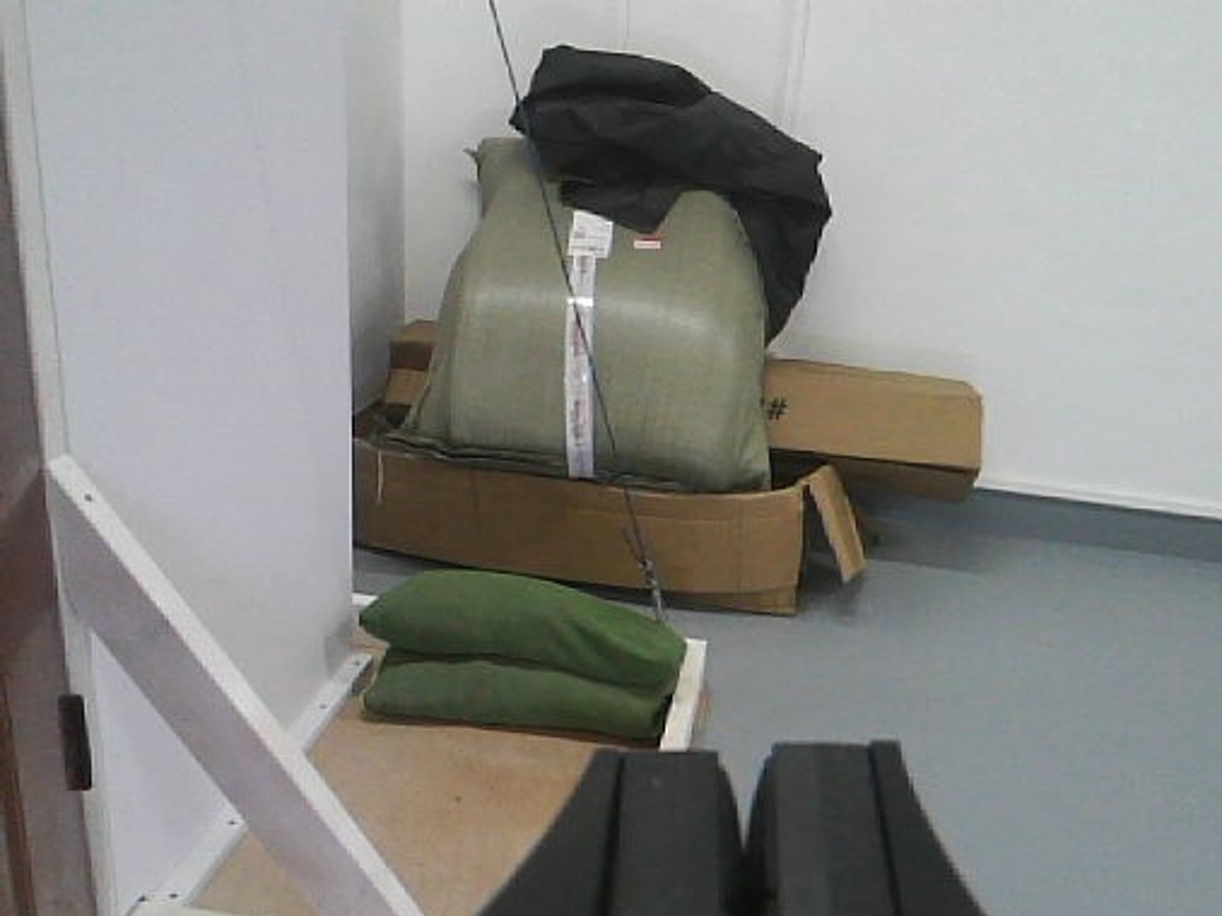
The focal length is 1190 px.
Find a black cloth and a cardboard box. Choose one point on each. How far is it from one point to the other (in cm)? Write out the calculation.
Black cloth: at (688, 133), depth ≈ 211.4 cm
Cardboard box: at (557, 517), depth ≈ 212.2 cm
Offset in the image plane ≈ 71.5 cm
Depth offset = 212.2 − 211.4 = 0.8 cm
Straight-line distance = √(offset in the image plane² + depth offset²) = √(71.5² + 0.8²) = 71.5 cm
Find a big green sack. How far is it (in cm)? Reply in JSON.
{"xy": [591, 316], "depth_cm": 204.1}
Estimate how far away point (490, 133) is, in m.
2.455
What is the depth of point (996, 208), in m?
2.415
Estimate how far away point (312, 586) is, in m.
1.655
